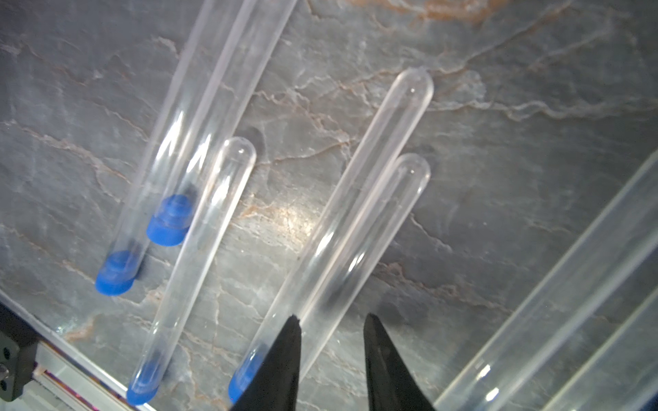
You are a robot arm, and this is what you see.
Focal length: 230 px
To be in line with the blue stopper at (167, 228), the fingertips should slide 7.4 cm to the left.
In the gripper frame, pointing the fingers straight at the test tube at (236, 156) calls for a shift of 4.2 cm to the left and 5.9 cm up.
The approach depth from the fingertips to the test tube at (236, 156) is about 3.6 cm.
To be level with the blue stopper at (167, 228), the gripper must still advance 2.4 cm.
